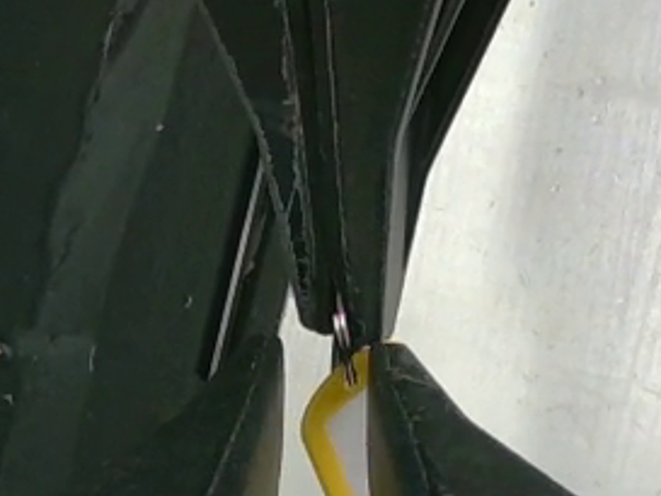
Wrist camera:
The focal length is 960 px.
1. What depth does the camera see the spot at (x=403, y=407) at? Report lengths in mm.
Approx. 111 mm
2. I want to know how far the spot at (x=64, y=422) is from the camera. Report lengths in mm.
Approx. 337 mm
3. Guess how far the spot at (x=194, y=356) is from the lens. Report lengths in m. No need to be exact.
Approx. 0.33 m
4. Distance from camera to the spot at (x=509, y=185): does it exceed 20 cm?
Yes
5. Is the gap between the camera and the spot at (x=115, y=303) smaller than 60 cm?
Yes
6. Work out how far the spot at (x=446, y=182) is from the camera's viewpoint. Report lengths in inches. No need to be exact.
Approx. 13 in
